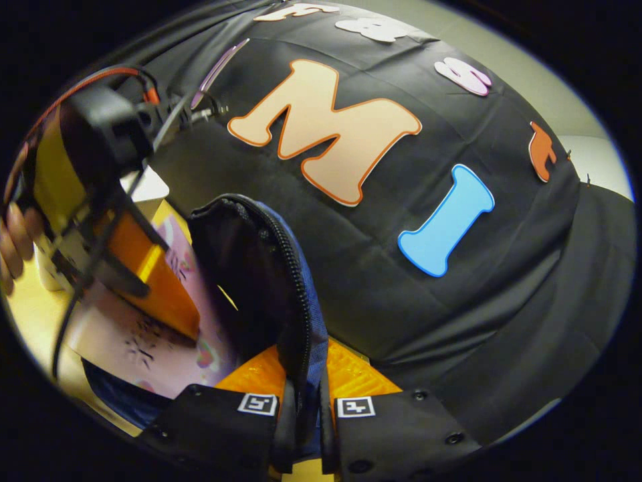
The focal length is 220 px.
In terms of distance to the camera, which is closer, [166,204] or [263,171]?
[263,171]

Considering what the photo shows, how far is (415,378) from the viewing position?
1.698 ft

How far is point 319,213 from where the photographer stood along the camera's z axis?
0.462 metres

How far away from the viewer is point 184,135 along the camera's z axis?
49.0 cm

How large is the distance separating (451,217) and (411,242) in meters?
0.120

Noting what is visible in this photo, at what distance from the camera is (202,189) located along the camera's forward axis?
1.689ft

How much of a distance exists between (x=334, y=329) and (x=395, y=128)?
581 mm

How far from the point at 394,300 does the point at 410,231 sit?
19.0cm

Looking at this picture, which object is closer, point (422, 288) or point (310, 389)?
point (310, 389)

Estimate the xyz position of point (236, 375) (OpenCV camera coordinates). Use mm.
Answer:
(-41, 74, 78)

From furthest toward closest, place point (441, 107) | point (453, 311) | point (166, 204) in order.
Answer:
point (166, 204) > point (453, 311) > point (441, 107)

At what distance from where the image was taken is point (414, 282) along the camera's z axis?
46.4 cm

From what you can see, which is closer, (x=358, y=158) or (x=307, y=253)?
(x=358, y=158)

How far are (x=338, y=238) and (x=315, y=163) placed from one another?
192mm

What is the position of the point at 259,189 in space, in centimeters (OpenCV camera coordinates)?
(-14.5, -13.9, 47.4)

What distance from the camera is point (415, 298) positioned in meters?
0.471

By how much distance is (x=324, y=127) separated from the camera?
40.1cm

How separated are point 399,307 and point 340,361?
0.441m

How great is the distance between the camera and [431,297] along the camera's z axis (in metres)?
0.466

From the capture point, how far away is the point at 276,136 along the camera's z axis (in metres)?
0.421

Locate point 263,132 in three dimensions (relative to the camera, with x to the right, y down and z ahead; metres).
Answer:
(-0.130, -0.279, 0.415)

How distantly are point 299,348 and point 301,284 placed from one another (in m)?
0.036

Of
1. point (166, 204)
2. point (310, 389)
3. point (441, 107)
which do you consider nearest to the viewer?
point (310, 389)
